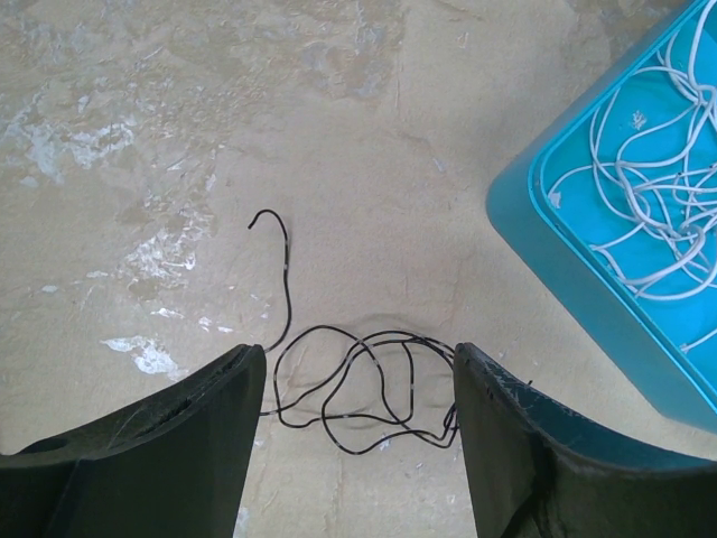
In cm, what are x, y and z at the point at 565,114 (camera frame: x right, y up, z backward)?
(11.1, 8.3, -25.2)

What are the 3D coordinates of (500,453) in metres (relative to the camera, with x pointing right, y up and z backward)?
(0.028, -0.036, -0.092)

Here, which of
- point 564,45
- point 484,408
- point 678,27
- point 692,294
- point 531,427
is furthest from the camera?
point 564,45

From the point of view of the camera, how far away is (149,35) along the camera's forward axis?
251 mm

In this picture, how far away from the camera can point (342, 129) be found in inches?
10.19

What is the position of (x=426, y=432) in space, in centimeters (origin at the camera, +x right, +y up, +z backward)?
(3.6, -8.7, -25.4)

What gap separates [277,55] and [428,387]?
194 millimetres

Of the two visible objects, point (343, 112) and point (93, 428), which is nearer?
point (93, 428)

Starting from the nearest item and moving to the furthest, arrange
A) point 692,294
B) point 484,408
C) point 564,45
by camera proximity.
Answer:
point 484,408 → point 692,294 → point 564,45

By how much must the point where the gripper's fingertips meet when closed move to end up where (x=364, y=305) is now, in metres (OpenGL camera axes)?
(0.004, 0.007, -0.107)

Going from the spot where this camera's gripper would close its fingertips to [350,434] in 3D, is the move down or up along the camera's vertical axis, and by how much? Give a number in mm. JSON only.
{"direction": "down", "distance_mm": 60}

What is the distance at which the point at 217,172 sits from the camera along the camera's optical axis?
9.89 inches

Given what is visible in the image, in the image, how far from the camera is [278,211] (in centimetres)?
25.3

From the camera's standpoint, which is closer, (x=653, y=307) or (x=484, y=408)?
(x=484, y=408)

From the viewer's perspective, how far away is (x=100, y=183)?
9.65 inches

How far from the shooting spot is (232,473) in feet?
0.385

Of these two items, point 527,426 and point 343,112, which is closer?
point 527,426

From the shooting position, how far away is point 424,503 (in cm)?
25.3

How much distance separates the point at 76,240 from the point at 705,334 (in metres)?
0.348

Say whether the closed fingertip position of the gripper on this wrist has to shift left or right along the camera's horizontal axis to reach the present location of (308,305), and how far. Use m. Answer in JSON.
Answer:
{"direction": "left", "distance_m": 0.025}

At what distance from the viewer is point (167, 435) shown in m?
0.082

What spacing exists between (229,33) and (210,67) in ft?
0.070

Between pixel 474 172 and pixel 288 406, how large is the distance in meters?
0.158

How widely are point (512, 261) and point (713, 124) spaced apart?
0.488 feet

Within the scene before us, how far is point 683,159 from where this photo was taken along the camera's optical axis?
0.272m

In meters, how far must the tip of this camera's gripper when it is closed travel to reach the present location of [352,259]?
0.112

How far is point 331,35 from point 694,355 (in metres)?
0.276
